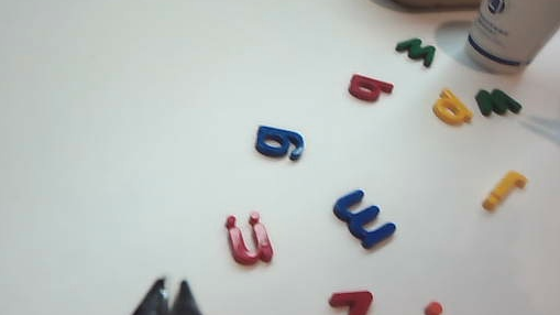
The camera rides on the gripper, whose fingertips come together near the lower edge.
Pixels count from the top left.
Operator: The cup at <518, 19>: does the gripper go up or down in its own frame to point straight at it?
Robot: It's down.
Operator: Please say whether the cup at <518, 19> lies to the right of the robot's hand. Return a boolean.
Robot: True
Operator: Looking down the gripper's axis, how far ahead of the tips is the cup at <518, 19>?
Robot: 303 mm more.
